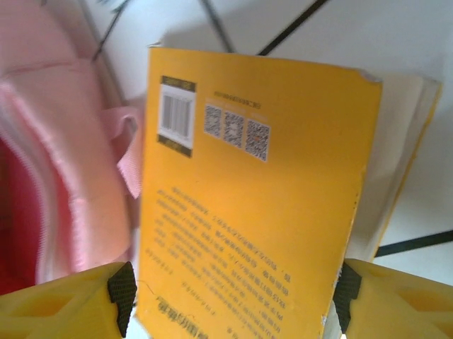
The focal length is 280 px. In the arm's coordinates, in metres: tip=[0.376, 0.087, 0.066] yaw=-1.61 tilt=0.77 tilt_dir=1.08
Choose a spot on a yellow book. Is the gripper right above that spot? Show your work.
Yellow book: at (248, 183)
Spot straight below the gripper: (265, 255)
Gap right in the image ≈ -0.009 m
Gap up in the image ≈ 0.027 m
Image right, in the arm's axes = (cos(yaw), sin(yaw)) = (cos(-1.61), sin(-1.61)) = (-0.039, -0.999)
Image up, in the arm's axes = (-sin(yaw), cos(yaw)) = (0.999, -0.039)
Move = gap right * image right + gap up * image up = -0.009 * (-0.039, -0.999) + 0.027 * (0.999, -0.039) = (0.027, 0.008) m
Goal = tip + move = (0.376, 0.087) + (0.027, 0.008) = (0.403, 0.095) m
Length of the move = sqrt(0.027^2 + 0.008^2) = 0.028 m
Lined up (within 0.02 m)? 0.028 >= 0.02, so no
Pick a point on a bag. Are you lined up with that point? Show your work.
Bag: at (71, 141)
Spot straight below the gripper: (265, 255)
Gap right in the image ≈ -0.154 m
Gap up in the image ≈ 0.043 m
Image right, in the arm's axes = (cos(yaw), sin(yaw)) = (cos(-1.61), sin(-1.61)) = (-0.039, -0.999)
Image up, in the arm's axes = (-sin(yaw), cos(yaw)) = (0.999, -0.039)
Move = gap right * image right + gap up * image up = -0.154 * (-0.039, -0.999) + 0.043 * (0.999, -0.039) = (0.049, 0.152) m
Goal = tip + move = (0.376, 0.087) + (0.049, 0.152) = (0.425, 0.239) m
Length of the move = sqrt(0.049^2 + 0.152^2) = 0.160 m
Lined up (within 0.02 m)? 0.160 >= 0.02, so no
